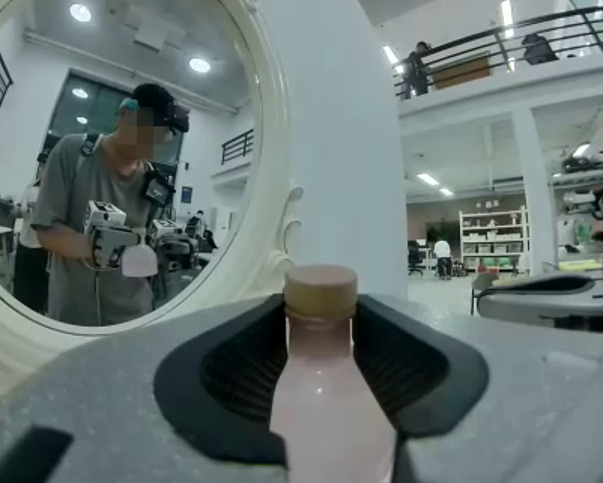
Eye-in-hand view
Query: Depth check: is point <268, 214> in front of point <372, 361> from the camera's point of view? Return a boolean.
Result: false
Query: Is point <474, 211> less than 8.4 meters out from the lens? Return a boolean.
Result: true
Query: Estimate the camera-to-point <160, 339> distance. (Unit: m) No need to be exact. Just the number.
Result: 0.08
